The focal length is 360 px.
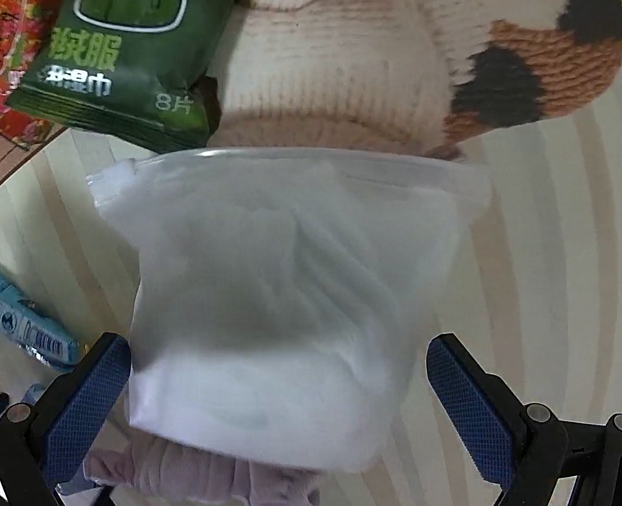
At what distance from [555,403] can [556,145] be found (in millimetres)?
194

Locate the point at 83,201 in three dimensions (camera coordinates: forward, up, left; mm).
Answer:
(200, 33, 152)

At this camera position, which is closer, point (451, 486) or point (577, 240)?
point (577, 240)

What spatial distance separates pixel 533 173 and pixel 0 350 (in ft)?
1.598

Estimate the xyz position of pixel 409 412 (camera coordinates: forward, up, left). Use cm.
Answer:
(22.0, -11.0, -6.9)

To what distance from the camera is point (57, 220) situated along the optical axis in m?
0.207

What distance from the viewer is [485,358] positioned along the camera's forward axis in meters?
0.203

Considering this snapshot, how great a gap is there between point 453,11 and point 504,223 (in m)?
0.115

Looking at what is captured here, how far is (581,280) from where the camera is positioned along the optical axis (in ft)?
0.604

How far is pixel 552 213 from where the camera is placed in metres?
0.174

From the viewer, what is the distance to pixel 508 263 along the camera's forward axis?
0.184 m

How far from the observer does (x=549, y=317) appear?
0.632ft

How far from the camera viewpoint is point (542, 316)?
0.193 metres

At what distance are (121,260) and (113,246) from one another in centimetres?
1.1

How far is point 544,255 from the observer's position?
0.182 metres

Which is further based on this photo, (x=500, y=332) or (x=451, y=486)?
(x=451, y=486)

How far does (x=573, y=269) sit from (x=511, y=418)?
0.551 ft

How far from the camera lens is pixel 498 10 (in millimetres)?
129

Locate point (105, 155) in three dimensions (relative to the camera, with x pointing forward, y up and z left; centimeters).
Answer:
(19.0, 6.1, 13.0)

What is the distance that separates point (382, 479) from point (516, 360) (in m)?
0.146
